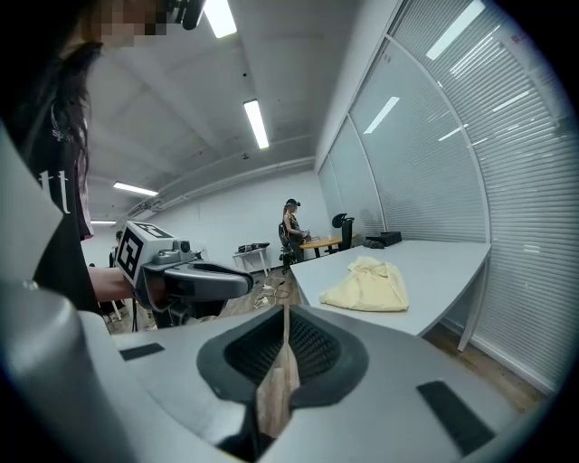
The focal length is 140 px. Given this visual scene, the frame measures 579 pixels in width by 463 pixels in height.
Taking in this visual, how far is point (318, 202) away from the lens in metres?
3.650

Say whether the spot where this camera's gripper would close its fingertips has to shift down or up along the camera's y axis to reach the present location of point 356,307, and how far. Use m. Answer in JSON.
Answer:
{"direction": "down", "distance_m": 0.171}

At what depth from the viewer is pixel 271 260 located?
11.975ft

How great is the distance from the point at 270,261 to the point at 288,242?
1.280 m

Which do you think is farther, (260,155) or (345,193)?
(260,155)

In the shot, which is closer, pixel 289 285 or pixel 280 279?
pixel 289 285

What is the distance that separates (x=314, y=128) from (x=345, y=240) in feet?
9.133

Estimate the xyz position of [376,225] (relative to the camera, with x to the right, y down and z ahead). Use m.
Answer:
(1.112, -0.145, 1.591)

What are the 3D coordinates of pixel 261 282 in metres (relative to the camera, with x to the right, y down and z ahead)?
(-0.637, 1.024, 2.936)

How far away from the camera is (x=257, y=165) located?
11.701 ft

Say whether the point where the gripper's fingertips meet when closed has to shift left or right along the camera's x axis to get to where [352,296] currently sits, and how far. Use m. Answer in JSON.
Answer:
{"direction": "right", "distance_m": 0.231}

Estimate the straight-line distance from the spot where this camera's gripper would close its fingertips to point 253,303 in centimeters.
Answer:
228.2

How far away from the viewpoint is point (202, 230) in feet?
12.024

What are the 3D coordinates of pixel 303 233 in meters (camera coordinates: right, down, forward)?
(0.231, -0.053, 2.404)

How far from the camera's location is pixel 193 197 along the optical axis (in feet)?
11.586

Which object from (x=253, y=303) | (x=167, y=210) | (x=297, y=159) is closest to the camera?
(x=253, y=303)

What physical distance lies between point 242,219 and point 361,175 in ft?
10.044

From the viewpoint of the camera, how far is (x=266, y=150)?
3.351m

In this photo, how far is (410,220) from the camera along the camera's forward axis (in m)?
1.017

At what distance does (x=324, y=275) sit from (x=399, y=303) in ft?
1.518

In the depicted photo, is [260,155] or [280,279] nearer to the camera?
[280,279]

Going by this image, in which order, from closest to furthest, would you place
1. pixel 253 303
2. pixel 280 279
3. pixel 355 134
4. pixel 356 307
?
1. pixel 356 307
2. pixel 355 134
3. pixel 253 303
4. pixel 280 279

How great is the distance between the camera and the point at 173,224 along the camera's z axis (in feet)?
11.933

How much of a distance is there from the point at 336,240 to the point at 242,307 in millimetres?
1792

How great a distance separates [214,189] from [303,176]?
2.554m

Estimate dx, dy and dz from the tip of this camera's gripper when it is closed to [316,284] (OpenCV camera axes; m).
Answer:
(0.138, 0.189, 0.562)

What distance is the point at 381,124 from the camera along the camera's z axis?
3.147 ft
